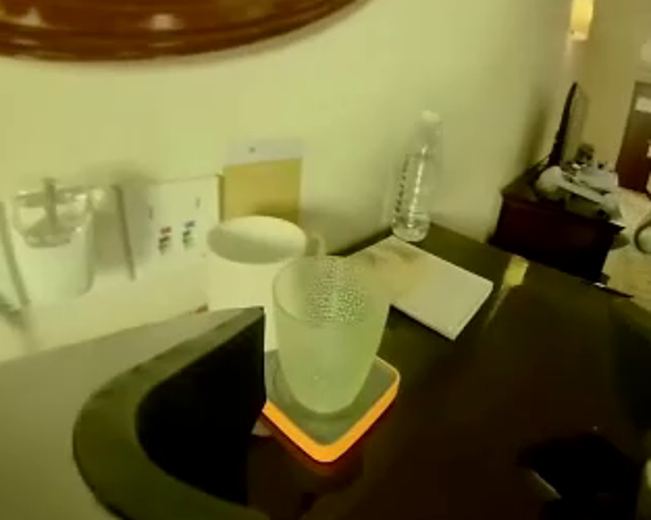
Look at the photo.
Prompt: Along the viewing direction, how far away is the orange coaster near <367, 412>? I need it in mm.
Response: approximately 246 mm

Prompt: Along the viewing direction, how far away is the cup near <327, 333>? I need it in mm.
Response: approximately 194 mm

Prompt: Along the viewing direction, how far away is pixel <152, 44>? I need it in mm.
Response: approximately 197 mm

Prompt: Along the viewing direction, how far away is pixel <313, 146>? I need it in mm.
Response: approximately 375 mm

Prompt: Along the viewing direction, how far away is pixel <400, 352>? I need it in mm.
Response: approximately 322 mm

